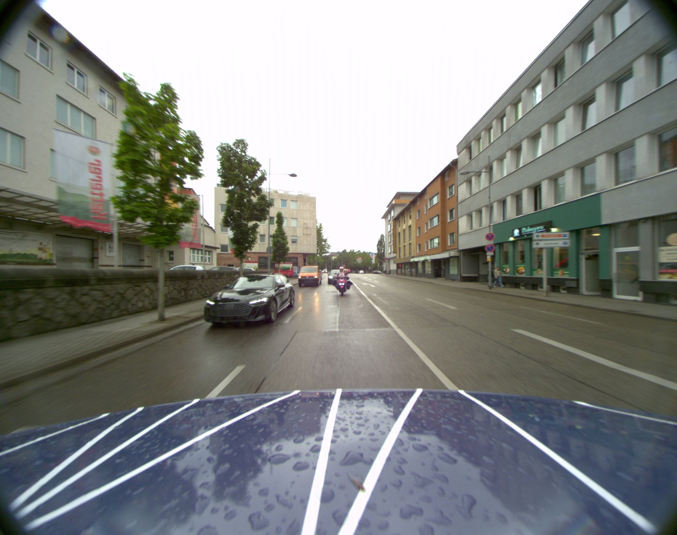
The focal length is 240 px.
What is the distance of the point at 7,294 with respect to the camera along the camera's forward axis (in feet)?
16.8

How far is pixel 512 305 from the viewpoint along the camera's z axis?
35.3 ft

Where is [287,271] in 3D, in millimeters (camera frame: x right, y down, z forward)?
(-8933, 210, 40389)

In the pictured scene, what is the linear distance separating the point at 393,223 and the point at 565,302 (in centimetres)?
4276

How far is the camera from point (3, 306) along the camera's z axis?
5054mm

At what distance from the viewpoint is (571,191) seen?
12.9 meters

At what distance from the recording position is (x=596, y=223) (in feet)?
38.1

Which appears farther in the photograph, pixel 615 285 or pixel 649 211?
pixel 615 285

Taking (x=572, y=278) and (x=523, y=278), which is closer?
(x=572, y=278)

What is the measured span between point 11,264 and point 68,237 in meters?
4.13

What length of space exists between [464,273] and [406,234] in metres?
21.2

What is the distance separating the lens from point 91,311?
6820 mm

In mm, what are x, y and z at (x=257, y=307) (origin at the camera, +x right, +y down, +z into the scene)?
(-2279, 1050, 6611)

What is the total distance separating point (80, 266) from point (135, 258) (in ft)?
16.6

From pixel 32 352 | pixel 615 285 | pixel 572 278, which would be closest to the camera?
pixel 32 352

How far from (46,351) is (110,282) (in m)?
2.98

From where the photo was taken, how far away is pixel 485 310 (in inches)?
356

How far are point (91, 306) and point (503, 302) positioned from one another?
1608 cm

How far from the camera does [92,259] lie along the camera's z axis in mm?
19503

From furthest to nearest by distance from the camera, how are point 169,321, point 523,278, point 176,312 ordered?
point 523,278, point 176,312, point 169,321

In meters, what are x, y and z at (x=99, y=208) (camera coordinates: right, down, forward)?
(-8.12, -2.08, 8.03)

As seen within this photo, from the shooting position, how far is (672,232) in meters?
11.3
